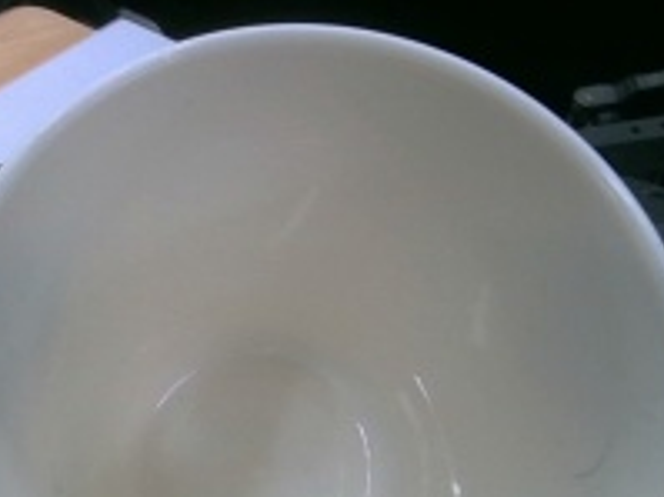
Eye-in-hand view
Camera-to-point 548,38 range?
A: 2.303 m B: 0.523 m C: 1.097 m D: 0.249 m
C
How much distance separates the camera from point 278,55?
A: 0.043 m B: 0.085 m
B
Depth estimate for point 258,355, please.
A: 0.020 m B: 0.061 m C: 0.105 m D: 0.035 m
C
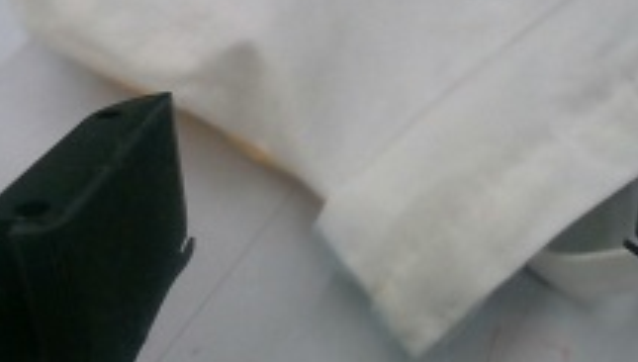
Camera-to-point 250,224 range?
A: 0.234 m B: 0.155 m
A
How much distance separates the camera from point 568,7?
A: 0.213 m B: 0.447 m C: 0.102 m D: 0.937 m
A
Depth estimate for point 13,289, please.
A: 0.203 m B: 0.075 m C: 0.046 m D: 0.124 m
B
